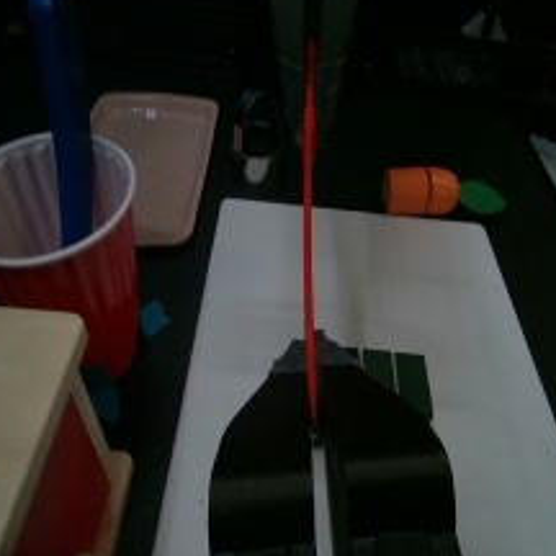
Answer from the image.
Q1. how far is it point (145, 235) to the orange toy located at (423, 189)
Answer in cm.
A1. 28cm

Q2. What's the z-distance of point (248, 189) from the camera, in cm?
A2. 44cm

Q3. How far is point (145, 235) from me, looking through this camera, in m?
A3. 0.38m

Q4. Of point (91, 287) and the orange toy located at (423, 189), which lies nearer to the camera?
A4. point (91, 287)

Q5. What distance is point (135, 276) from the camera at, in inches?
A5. 11in

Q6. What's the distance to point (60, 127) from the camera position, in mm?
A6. 235mm

